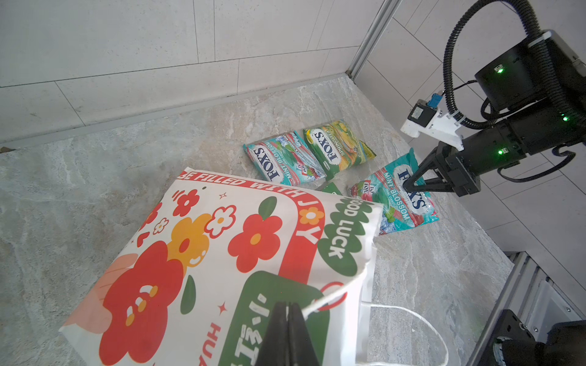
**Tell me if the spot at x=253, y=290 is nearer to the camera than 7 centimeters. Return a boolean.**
False

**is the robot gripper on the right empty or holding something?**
holding a packet

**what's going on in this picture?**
a black robot arm is gripping a teal fox's packet near other packets and a large flower-print bag on a grey marble-look surface.

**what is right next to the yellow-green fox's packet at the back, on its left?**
a teal fox's packet

